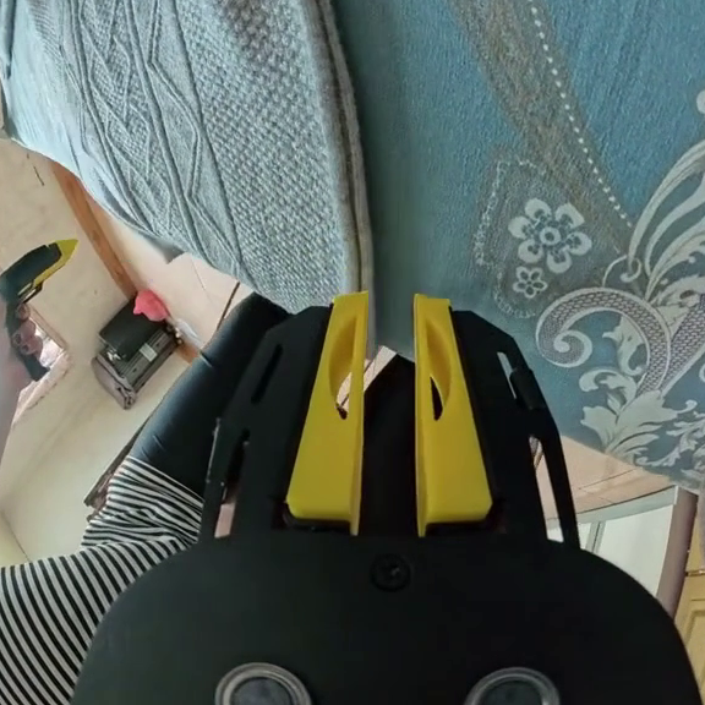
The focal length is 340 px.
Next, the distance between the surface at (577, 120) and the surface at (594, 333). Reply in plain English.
It comes to 13.4 cm.

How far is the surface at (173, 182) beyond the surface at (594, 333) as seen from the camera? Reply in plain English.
Looks like 11.6 cm.

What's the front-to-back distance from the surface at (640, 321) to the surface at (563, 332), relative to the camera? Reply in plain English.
The surface at (563, 332) is 4.0 cm farther back.

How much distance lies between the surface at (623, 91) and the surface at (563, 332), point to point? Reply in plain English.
About 15.2 cm.

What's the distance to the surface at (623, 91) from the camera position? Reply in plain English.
Around 8.6 cm.

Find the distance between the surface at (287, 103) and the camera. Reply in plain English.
Looks like 17.3 cm.

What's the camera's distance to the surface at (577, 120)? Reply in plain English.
Somewhere near 10.9 cm.

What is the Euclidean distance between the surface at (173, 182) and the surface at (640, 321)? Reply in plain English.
Close to 42.1 cm.

